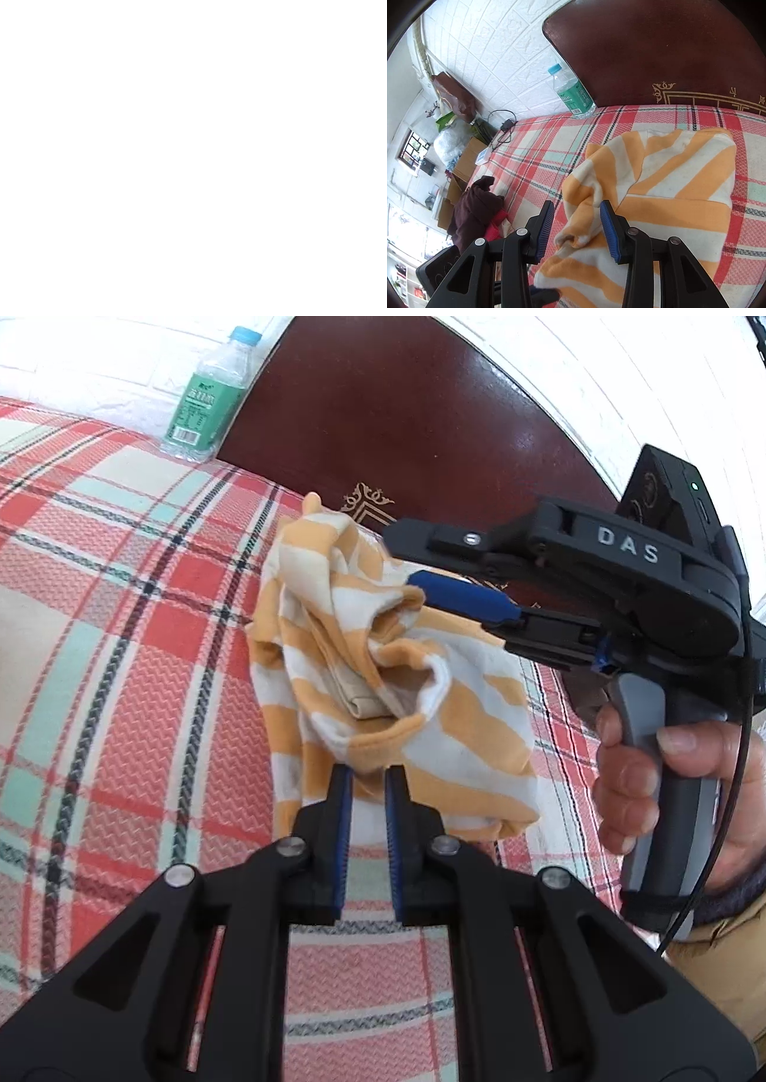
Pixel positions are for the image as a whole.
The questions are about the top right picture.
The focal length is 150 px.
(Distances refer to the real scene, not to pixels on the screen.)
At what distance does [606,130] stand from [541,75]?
25.9 cm

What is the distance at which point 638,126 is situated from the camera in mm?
221

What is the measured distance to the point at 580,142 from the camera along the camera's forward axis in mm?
286

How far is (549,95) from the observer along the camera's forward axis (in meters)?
0.42

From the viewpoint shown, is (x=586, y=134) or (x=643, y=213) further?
(x=586, y=134)

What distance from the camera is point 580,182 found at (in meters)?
0.15

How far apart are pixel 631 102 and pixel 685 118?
0.13 metres

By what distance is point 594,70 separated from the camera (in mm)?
253

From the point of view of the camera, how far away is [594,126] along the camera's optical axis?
0.944 ft

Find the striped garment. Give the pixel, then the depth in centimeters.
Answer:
(659,190), 13.2 centimeters

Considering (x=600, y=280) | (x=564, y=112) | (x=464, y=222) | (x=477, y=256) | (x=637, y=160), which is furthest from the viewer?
(x=564, y=112)

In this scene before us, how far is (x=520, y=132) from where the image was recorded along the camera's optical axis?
540 mm

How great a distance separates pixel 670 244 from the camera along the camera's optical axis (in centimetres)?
6.1

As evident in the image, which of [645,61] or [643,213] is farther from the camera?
[645,61]

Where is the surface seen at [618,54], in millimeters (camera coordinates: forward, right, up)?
(195, 75, 195)

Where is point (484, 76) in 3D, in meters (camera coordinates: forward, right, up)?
(0.438, -0.380, 0.368)

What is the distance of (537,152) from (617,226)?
1.066ft

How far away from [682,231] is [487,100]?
34.43 inches
